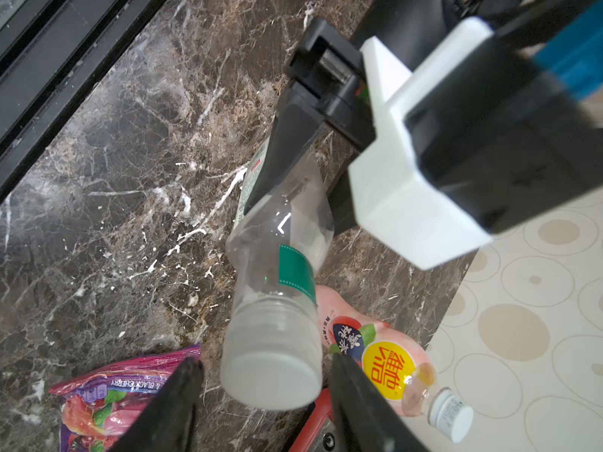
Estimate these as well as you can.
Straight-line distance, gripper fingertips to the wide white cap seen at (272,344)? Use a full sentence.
The separation between the fingertips and the wide white cap seen at (272,344) measures 1.1 cm.
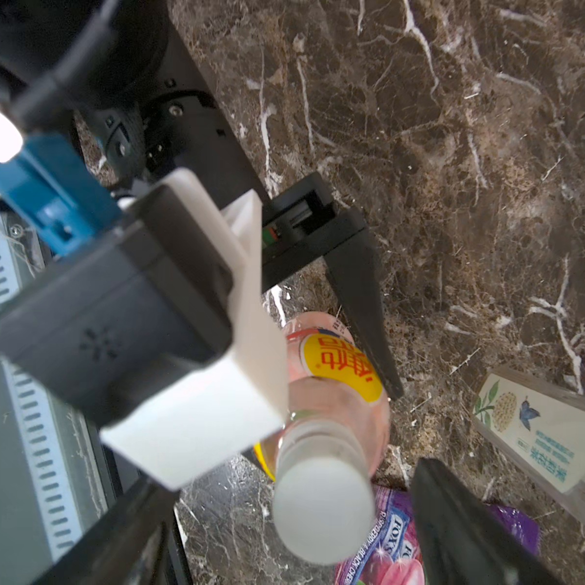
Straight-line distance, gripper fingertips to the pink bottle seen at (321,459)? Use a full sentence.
The separation between the fingertips and the pink bottle seen at (321,459) measures 1.6 cm.
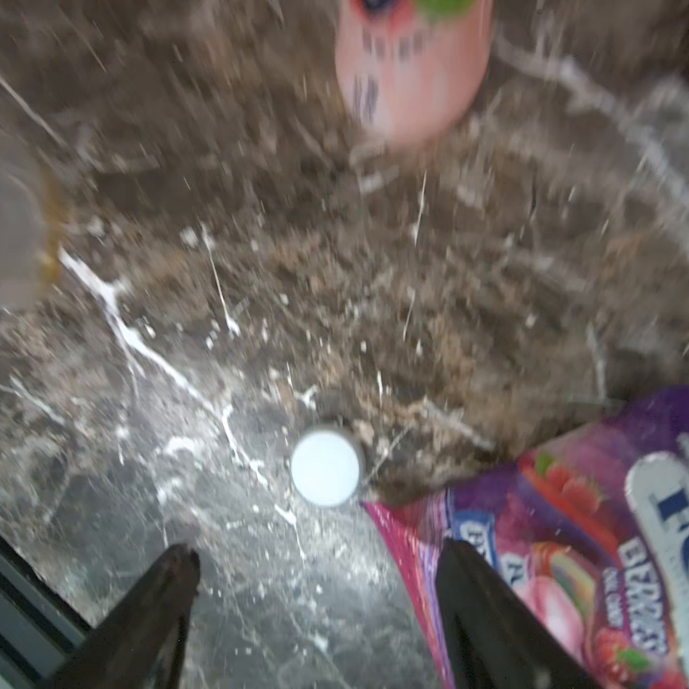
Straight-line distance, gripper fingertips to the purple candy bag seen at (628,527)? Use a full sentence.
The separation between the fingertips and the purple candy bag seen at (628,527) measures 14.0 cm.
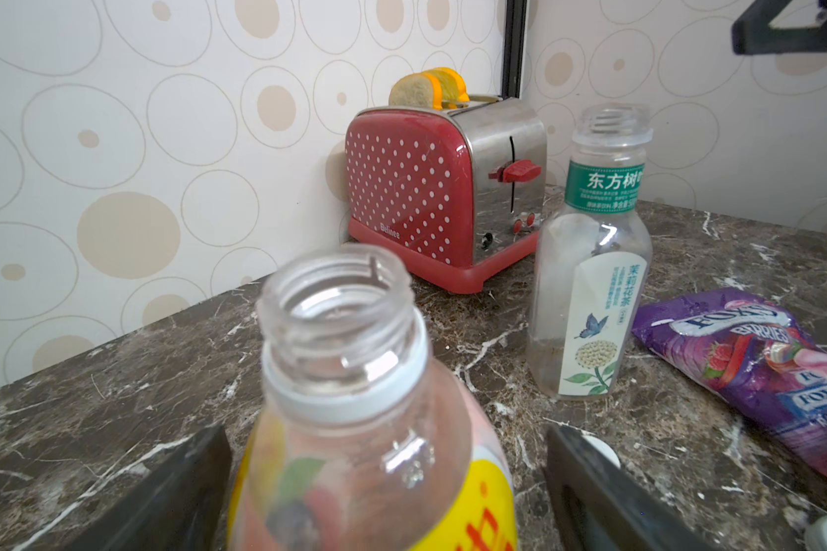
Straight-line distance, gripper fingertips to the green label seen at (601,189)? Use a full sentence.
The separation between the fingertips and the green label seen at (601,189) measures 19.2 cm.
